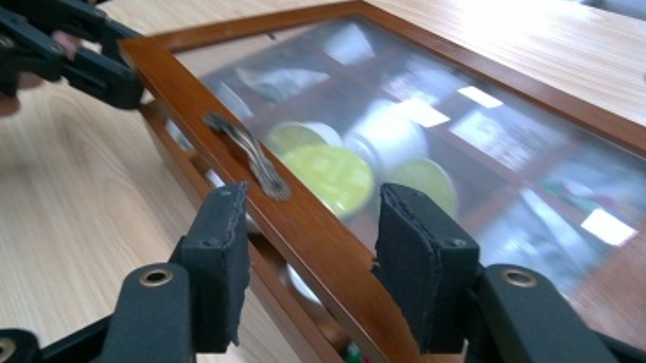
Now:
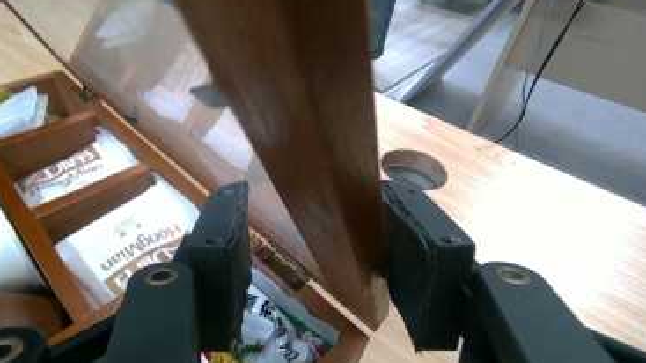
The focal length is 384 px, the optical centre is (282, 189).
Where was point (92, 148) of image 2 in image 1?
[410, 72]
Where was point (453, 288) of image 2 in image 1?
on the gripper
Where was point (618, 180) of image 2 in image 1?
out of view
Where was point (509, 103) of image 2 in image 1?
out of view
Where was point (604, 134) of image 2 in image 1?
out of view
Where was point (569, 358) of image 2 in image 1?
on the gripper
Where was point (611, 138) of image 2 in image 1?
out of view
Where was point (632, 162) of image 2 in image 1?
out of view
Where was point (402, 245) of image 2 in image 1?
on the gripper
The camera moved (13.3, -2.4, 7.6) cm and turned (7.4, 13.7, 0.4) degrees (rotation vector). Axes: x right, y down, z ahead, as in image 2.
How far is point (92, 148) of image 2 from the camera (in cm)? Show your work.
Same point in image 1: (410, 72)
Lens distortion: small
Corrected for the turn = (410, 72) rotated by (-7.4, -13.7, -0.4) degrees = (311, 128)
Parallax in x = 311 - 92 = 219 px
Pixels from centre = 311 - 282 = 29 px
Depth = (focal length × move right - pixels from centre × move ahead) / parallax = (384 × 13.3 - 29 × 7.6) / 219 = (5107.2 - 220.4) / 219 = 4886.8 / 219 = 22.3 cm
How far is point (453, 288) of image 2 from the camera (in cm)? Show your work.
Same point in image 1: it moves with the camera, so can't triangulate
Depth ≈ 7.3 cm
